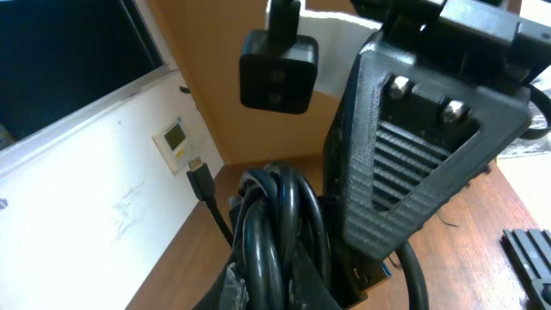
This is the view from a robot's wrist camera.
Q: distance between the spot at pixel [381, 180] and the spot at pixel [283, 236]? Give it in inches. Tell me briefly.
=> That's roughly 1.7 inches.
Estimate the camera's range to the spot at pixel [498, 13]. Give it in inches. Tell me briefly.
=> Depth: 4.1 inches.
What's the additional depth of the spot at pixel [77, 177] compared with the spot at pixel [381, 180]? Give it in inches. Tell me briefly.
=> The gap is 18.1 inches.
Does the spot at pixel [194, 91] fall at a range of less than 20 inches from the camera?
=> no
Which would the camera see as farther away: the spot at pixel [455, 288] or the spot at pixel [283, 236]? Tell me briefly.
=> Looks like the spot at pixel [455, 288].
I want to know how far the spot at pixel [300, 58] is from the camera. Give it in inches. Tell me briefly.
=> Close to 5.4 inches.
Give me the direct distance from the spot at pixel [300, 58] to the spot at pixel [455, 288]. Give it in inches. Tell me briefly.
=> About 19.2 inches, straight-line.
